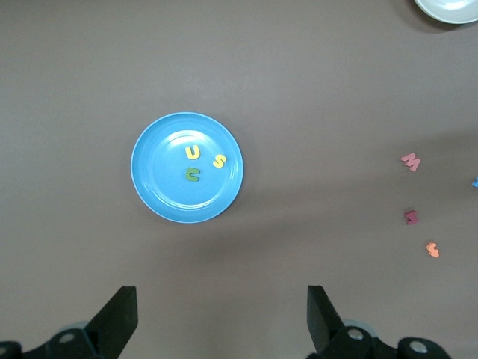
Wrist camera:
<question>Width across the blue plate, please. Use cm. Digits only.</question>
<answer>19.8</answer>
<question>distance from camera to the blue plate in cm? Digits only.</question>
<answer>52.5</answer>
